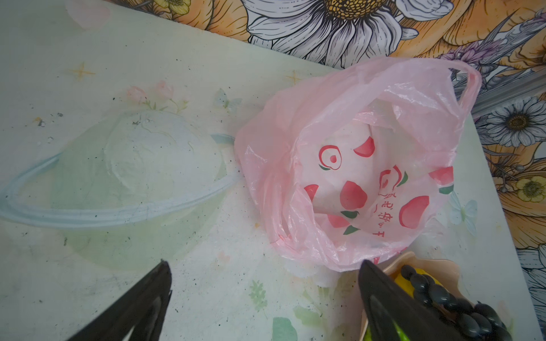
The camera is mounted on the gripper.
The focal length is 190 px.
Guess the length of the plastic bag. Measure in mm. No need to be exact.

323 mm

Quick check: width of the plastic bag? Measure in mm. No need to be exact.

225 mm

